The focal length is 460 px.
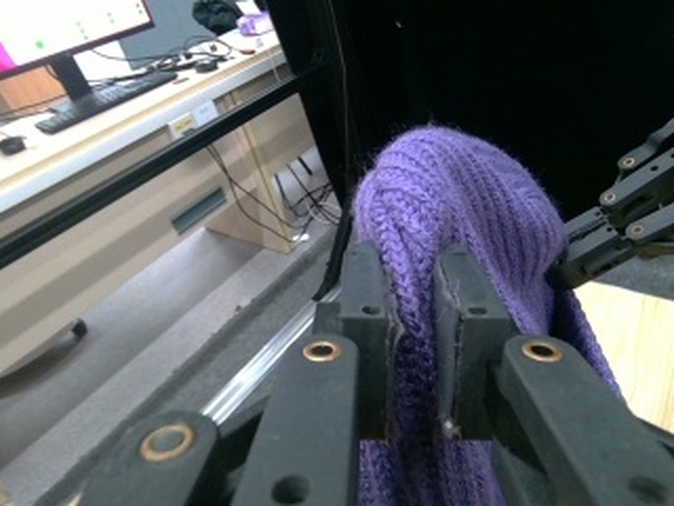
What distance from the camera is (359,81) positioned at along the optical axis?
1386 mm

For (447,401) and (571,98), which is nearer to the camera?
(447,401)

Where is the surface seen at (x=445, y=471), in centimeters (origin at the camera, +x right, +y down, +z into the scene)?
(2.2, 4.5, 9.3)

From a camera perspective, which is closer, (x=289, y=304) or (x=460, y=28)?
(x=460, y=28)

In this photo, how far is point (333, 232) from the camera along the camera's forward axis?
74.77 inches

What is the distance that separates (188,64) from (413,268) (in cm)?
172.0

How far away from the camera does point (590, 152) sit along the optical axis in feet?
3.969

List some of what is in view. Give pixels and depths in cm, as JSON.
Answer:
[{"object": "lit computer monitor", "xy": [26, 32], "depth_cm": 135.1}]

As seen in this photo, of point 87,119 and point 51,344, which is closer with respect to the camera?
point 87,119

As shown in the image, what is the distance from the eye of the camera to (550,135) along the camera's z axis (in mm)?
1254

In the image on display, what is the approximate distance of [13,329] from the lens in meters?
1.217

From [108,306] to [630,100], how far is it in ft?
6.313

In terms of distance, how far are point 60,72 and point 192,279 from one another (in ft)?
2.783

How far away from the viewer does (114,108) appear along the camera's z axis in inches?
54.93

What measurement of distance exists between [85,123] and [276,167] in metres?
0.647

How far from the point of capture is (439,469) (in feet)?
0.304

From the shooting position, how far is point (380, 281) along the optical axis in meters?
0.088

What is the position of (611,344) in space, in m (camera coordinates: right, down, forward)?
(0.310, 0.103, 0.498)
